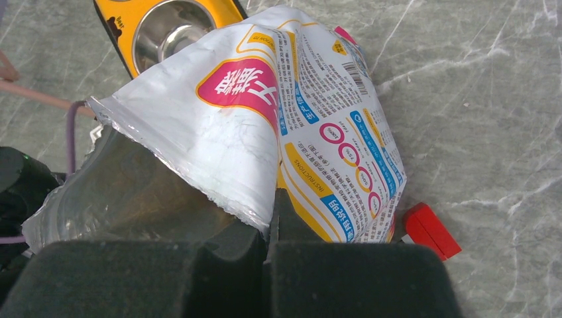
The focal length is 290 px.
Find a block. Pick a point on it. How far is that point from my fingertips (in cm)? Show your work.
Where the fingertips would meet: pixel (275, 193), depth ≈ 14.9 cm
Block: pixel (433, 229), depth ≈ 33.8 cm
Ahead = object depth − fingertip depth = 33.8 − 14.9 = 18.9 cm
Right of the fingertips ≈ 17.9 cm
Down from the fingertips ≈ 6.6 cm
Total distance = √(ahead² + right² + down²) = √(18.9² + 17.9² + 6.6²) = 26.9 cm
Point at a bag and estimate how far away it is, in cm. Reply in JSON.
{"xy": [319, 126], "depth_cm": 20.2}
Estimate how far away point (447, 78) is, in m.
0.371
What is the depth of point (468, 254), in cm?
35.6
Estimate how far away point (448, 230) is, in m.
0.363
